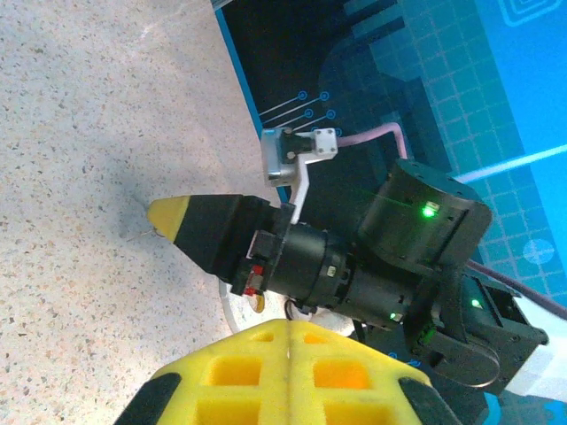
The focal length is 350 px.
Measured from the camera, the surface at x=136, y=146 sits behind the surface at x=121, y=397 by 9.4 cm.
Looking through the camera, the surface at x=137, y=138 is about 33.4 cm away.
Along the camera's viewing axis, the surface at x=143, y=327 is 27.1 cm out.
Looking through the camera, the surface at x=63, y=405 is about 20.2 cm away.
Depth comparison of the surface at x=465, y=95 and the surface at x=236, y=259: the farther is the surface at x=465, y=95.
distance from the surface at x=121, y=397 to the surface at x=136, y=146 is roughly 21.5 cm
